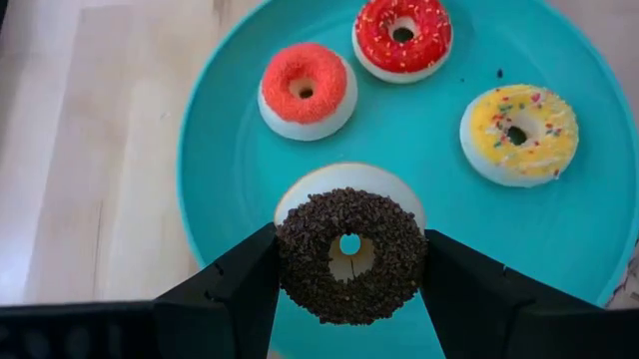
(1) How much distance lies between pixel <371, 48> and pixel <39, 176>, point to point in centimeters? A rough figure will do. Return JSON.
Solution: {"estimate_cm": 19}
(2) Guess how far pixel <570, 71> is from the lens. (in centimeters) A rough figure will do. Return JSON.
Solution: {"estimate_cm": 15}
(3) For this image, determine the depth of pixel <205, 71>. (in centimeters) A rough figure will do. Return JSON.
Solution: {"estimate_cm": 15}
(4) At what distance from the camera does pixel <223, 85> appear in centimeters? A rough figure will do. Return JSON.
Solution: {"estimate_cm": 16}
